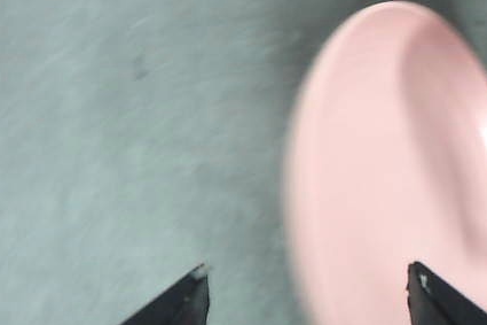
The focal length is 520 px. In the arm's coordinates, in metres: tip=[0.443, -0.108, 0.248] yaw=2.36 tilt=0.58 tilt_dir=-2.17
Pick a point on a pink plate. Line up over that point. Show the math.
Pink plate: pixel (405, 175)
Where the gripper would land: (341, 275)
Error right in the picture ≈ 0.032 m
Error up in the picture ≈ 0.051 m
Picture right, in the arm's axes = (cos(yaw), sin(yaw)) = (cos(2.36), sin(2.36)) = (-0.710, 0.704)
Picture up, in the arm's axes = (-sin(yaw), cos(yaw)) = (-0.704, -0.710)
Move = error right · picture right + error up · picture up = 0.032 · (-0.710, 0.704) + 0.051 · (-0.704, -0.710) = (-0.059, -0.014) m
New position = tip + move = (0.443, -0.108) + (-0.059, -0.014) = (0.384, -0.122) m
Distance to move = √((-0.059)² + (-0.014)²) = 0.061 m
Lined up before moving (within 0.02 m)? 0.061 ≥ 0.02, so no
